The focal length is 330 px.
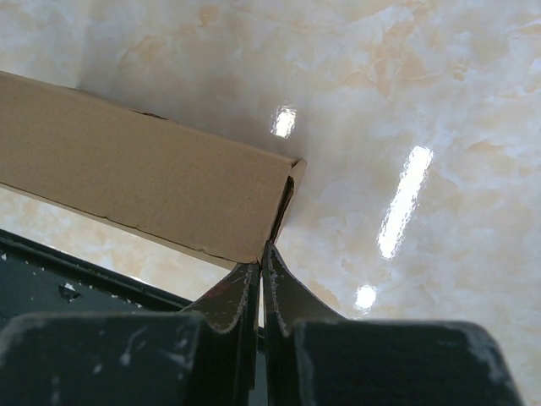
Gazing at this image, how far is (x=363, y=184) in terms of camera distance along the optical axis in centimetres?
22.6

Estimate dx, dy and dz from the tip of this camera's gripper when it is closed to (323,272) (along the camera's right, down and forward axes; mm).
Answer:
(43, 29, 95)

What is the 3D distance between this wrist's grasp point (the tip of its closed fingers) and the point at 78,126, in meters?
0.101

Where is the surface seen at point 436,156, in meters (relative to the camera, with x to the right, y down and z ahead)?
(0.108, -0.032, 0.214)

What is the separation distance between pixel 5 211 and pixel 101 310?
0.392 ft

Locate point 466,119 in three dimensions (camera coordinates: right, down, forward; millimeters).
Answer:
(123, -54, 207)

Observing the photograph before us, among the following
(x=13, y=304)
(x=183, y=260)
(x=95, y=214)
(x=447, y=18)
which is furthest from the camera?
(x=13, y=304)

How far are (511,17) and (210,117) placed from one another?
0.639 feet

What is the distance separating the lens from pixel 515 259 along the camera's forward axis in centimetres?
21.9

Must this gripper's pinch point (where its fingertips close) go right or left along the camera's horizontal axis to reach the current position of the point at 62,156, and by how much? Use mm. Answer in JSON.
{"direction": "left", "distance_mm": 87}

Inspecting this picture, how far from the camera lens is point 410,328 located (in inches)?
1.31

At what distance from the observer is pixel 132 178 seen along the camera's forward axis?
0.454 ft

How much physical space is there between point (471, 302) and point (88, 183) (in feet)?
0.813

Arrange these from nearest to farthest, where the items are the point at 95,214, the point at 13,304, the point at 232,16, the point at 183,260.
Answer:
the point at 95,214 → the point at 232,16 → the point at 183,260 → the point at 13,304

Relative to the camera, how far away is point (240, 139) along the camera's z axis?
0.769ft

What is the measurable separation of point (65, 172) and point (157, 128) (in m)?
0.043

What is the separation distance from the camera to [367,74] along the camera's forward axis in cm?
21.2

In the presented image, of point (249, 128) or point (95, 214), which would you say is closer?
point (95, 214)

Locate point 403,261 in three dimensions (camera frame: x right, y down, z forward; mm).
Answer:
(94, 39, 232)

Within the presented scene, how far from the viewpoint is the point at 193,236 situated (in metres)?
0.128

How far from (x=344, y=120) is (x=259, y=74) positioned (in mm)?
65

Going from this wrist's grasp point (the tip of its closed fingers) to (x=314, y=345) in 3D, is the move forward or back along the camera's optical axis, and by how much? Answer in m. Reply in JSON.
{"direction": "back", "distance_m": 0.117}

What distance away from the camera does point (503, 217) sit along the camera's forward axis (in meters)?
0.215

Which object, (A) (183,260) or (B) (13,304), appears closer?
(A) (183,260)

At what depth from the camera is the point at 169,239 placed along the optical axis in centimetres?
12.7

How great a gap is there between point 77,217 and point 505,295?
0.329m
